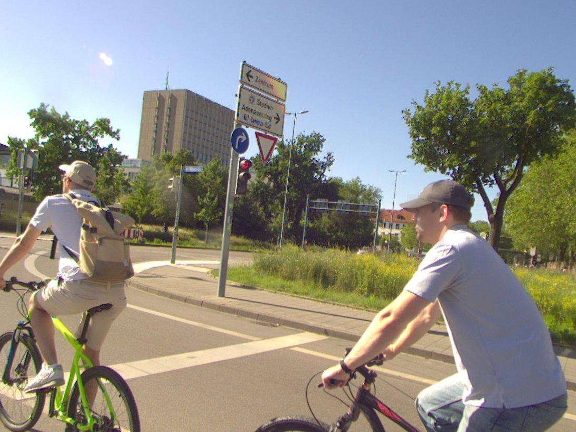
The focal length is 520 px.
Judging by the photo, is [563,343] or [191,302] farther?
[191,302]

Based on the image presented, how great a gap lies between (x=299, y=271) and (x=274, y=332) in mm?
6154

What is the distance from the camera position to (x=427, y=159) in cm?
2655

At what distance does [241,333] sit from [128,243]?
6018 mm

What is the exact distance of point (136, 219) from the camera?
318 centimetres

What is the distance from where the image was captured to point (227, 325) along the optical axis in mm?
9406

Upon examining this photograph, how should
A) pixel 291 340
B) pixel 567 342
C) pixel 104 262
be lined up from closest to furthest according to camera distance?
pixel 567 342, pixel 104 262, pixel 291 340

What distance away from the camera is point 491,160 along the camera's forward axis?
25.2 m

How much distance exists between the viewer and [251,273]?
51.7ft

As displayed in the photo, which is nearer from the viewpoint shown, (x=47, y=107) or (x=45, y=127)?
(x=47, y=107)

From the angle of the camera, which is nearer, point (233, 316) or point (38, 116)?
point (233, 316)

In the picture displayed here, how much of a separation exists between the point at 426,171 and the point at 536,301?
27.8 meters

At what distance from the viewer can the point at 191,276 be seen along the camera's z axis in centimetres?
1592

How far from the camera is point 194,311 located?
1038cm

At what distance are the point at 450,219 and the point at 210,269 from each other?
54.3ft

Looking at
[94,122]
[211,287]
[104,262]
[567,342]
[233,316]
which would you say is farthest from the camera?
[94,122]

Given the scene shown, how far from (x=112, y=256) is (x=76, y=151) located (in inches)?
2242

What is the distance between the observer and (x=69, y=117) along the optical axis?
51879mm

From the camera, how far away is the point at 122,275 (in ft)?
9.35

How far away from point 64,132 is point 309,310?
50228mm

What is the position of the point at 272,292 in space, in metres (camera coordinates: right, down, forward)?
(-0.42, 1.95, 13.73)

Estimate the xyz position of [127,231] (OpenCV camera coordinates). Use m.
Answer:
(-0.93, 0.09, 3.02)

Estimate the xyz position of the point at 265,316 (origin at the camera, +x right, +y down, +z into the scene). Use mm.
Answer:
(-461, 1934, 10329)
